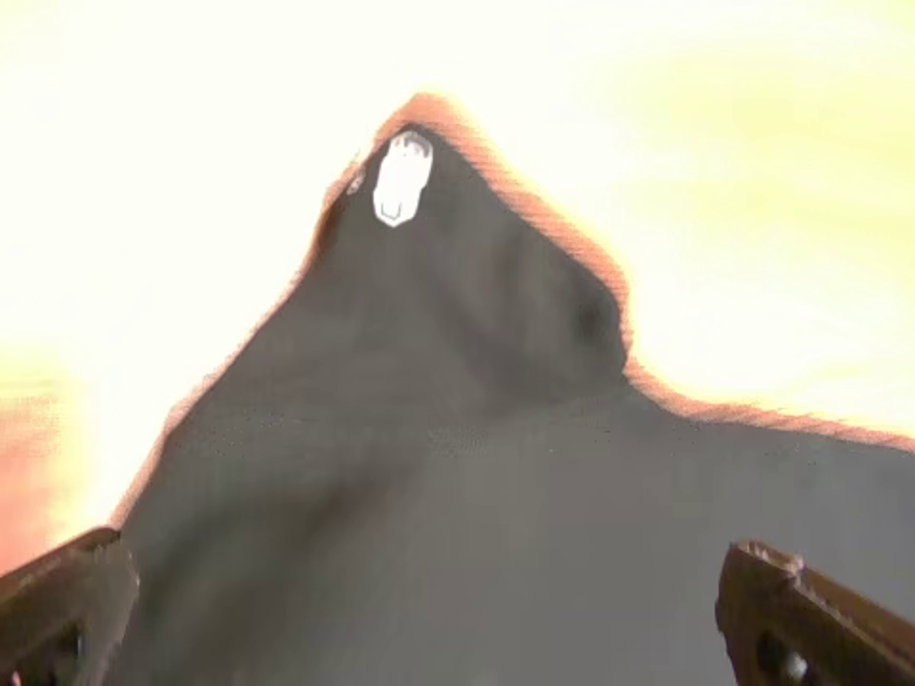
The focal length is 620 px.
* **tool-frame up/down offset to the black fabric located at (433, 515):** down: 99 mm
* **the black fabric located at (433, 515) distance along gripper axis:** 122 mm
